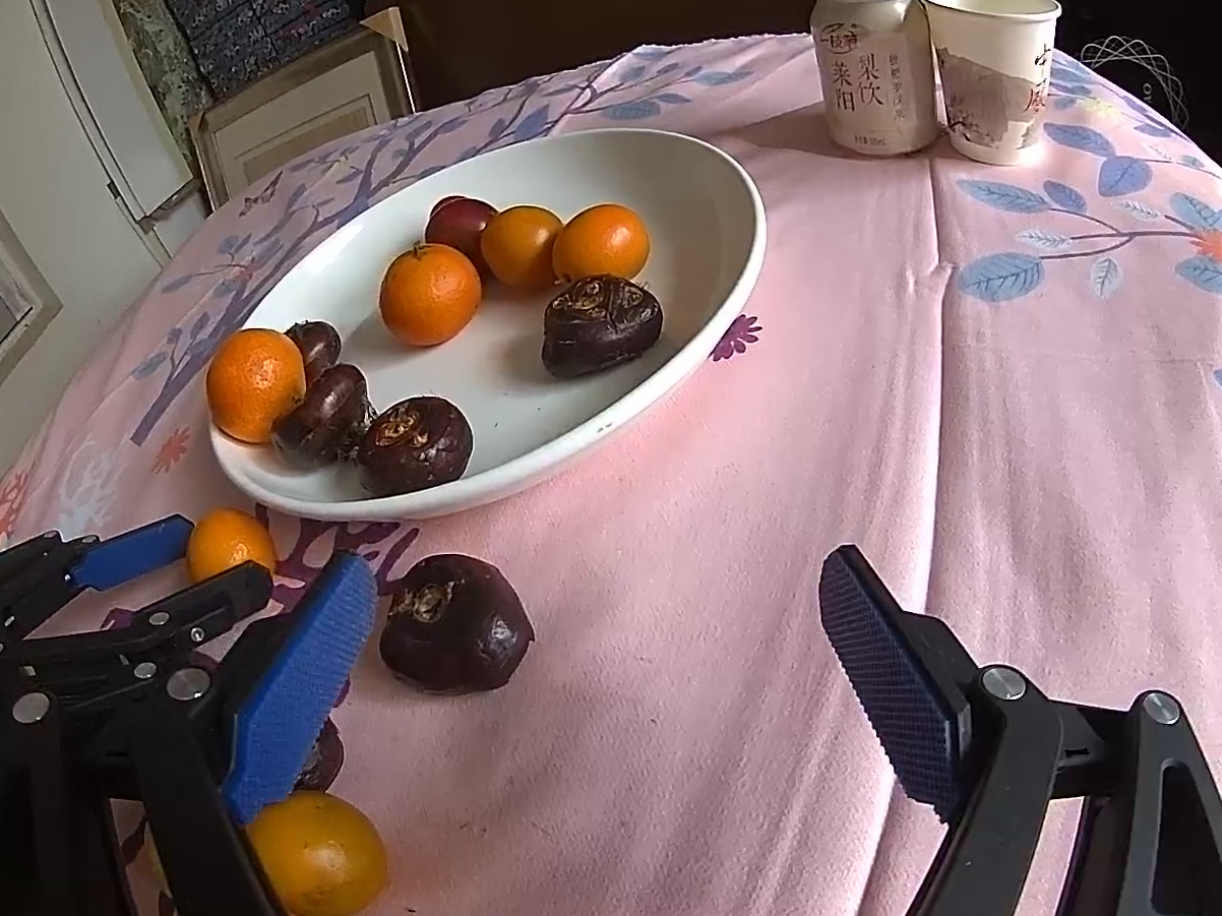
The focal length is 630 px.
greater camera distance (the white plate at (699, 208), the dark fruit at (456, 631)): the white plate
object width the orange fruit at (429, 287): 0.045 meters
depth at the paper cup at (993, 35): 0.207 meters
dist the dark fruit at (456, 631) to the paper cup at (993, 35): 0.312 meters
